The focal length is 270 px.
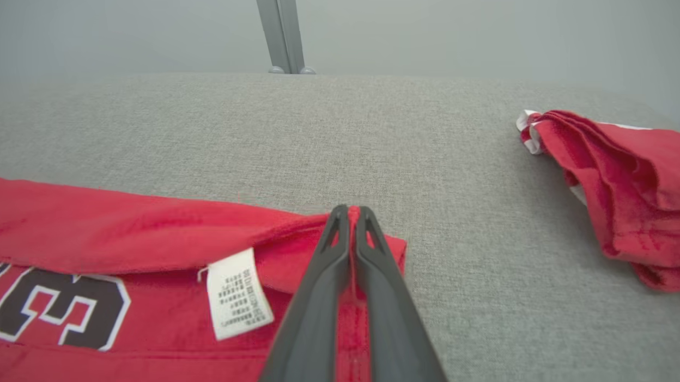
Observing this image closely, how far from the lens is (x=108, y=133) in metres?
0.248

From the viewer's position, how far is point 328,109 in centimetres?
25.9

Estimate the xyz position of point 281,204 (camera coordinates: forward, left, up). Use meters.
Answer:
(0.182, 0.039, -0.009)

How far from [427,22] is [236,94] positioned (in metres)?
0.420

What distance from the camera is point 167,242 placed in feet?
0.464

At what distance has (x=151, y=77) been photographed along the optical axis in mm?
332

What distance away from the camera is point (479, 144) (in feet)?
0.718

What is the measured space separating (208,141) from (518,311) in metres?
0.247

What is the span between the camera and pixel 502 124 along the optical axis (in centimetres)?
23.8

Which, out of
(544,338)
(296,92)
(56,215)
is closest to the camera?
(544,338)

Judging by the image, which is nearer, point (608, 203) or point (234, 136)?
point (608, 203)

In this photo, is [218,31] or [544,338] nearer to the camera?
[544,338]

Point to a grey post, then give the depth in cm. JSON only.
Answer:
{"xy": [279, 34], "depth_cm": 56.0}

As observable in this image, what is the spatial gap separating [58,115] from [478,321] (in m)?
0.425

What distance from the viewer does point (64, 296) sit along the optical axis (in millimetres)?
145

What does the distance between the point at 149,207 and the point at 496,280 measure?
204mm

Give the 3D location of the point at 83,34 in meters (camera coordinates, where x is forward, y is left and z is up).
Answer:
(0.593, 0.591, 0.362)

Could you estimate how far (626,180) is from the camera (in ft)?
0.432
